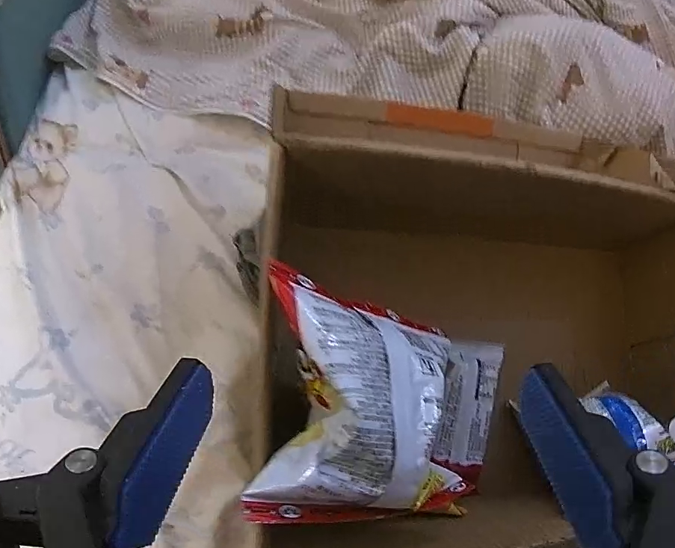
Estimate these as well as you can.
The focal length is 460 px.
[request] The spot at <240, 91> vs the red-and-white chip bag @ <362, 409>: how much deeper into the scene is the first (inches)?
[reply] 12.5 in
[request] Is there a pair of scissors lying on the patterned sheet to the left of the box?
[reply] No, there are no scissors on the sheet.
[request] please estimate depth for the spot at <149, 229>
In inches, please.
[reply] 14.0 in
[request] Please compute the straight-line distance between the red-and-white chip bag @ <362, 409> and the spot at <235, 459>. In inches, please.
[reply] 5.3 in
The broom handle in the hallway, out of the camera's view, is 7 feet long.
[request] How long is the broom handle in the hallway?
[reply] The broom handle is 7 feet long.
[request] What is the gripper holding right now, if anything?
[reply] Nothing
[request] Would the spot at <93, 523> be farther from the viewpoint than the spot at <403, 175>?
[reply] no
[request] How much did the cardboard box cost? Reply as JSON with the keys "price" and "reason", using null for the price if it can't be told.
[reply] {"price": null, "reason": "The photo doesn't show what the box cost."}
